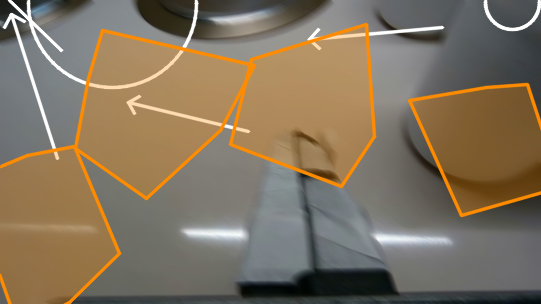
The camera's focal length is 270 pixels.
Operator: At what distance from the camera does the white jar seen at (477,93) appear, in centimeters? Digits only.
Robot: 13.0
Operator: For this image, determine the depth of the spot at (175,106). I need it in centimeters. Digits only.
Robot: 23.4
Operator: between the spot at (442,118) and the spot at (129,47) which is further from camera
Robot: spot at (129,47)
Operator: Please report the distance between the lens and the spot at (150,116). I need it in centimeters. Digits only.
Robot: 23.0
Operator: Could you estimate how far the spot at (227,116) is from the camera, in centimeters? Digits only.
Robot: 22.4
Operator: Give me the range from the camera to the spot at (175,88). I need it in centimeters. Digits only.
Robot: 24.4
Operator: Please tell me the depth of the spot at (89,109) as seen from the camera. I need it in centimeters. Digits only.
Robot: 23.8
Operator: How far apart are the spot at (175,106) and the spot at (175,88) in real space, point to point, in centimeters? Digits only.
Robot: 2.2
